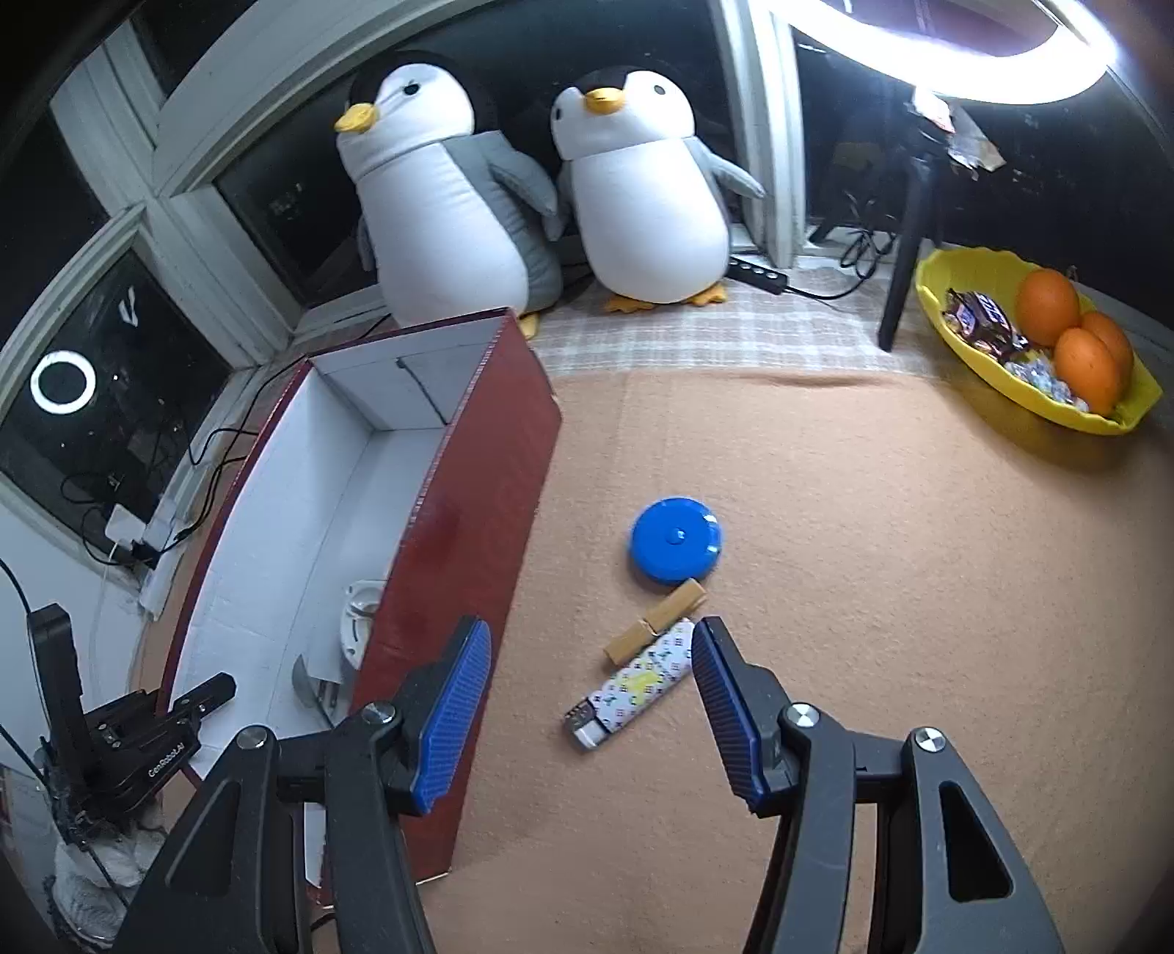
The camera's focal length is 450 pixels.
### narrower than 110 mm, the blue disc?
Yes.

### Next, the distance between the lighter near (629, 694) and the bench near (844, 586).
129 mm.

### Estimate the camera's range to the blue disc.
243 mm.

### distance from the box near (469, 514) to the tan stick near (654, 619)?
107 mm.

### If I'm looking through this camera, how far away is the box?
214 mm.

